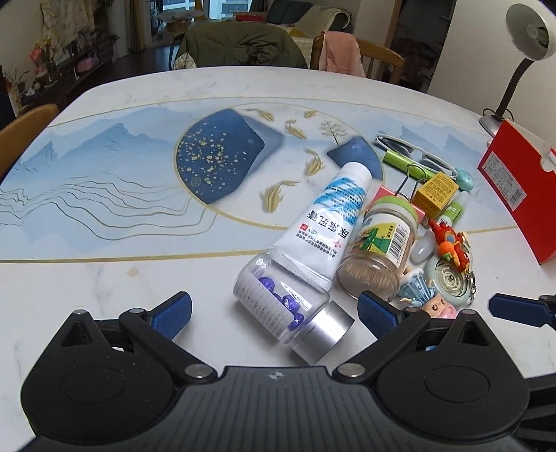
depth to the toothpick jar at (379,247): 16 cm
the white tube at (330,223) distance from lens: 20 cm
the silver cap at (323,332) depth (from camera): 13 cm
